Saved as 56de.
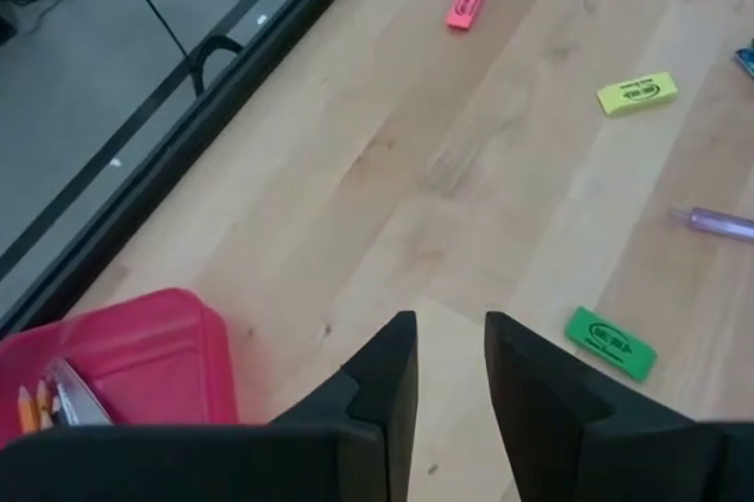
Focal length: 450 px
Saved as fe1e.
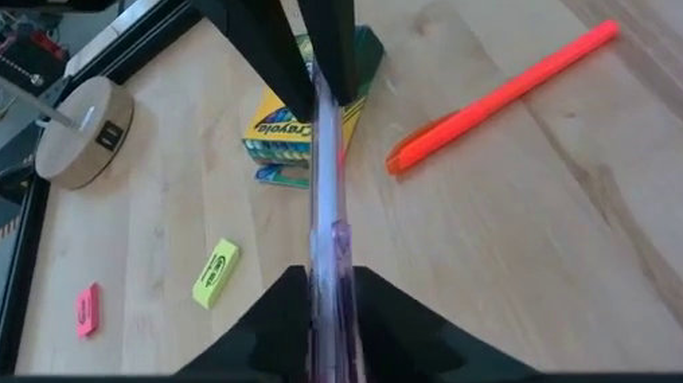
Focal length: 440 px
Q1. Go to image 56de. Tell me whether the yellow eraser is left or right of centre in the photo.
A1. right

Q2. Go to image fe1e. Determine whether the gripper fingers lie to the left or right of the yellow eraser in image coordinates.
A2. right

